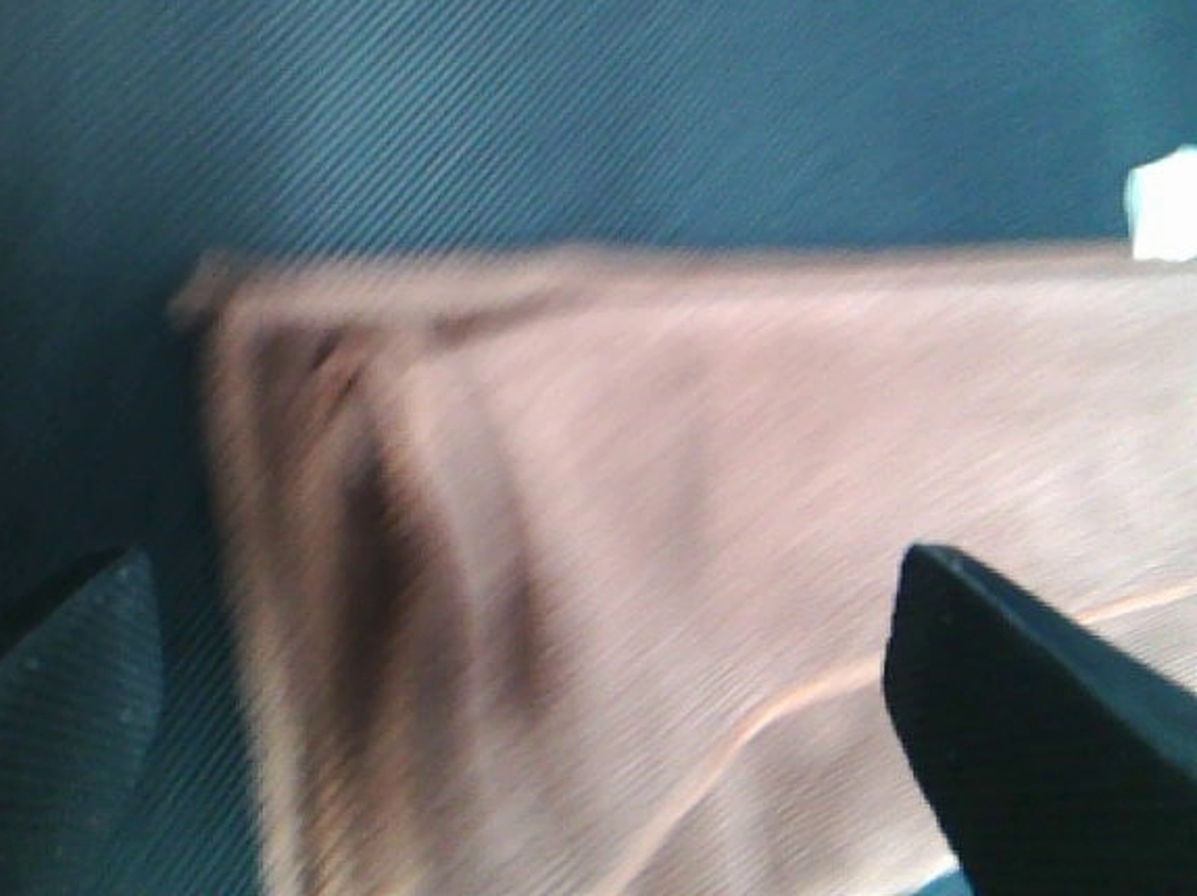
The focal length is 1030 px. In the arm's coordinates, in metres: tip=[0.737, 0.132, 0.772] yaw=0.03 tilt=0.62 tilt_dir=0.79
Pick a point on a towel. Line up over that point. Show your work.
Towel: at (574, 511)
Spot straight below the gripper: (402, 570)
Error right in the image ≈ 0.030 m
Error up in the image ≈ 0.007 m
Image right, in the arm's axes = (cos(yaw), sin(yaw)) = (cos(0.03), sin(0.03)) = (1.000, 0.030)
Image up, in the arm's axes = (-sin(yaw), cos(yaw)) = (-0.030, 1.000)
Move = error right × image right + error up × image up = 0.030 × (1.000, 0.030) + 0.007 × (-0.030, 1.000) = (0.030, 0.008) m
Target = tip + move = (0.737, 0.132) + (0.030, 0.008) = (0.767, 0.140) m
Distance to move = √(0.030² + 0.008²) = 0.031 m
Already lined up (within 0.02 m)? 0.031 ≥ 0.02, so no
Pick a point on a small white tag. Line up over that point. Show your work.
Small white tag: at (1162, 188)
Spot straight below the gripper: (402, 570)
Error right in the image ≈ 0.209 m
Error up in the image ≈ 0.082 m
Image right, in the arm's axes = (cos(yaw), sin(yaw)) = (cos(0.03), sin(0.03)) = (1.000, 0.030)
Image up, in the arm's axes = (-sin(yaw), cos(yaw)) = (-0.030, 1.000)
Move = error right × image right + error up × image up = 0.209 × (1.000, 0.030) + 0.082 × (-0.030, 1.000) = (0.207, 0.088) m
Target = tip + move = (0.737, 0.132) + (0.207, 0.088) = (0.944, 0.220) m
Distance to move = √(0.207² + 0.088²) = 0.225 m
Already lined up (within 0.02 m)? 0.225 ≥ 0.02, so no
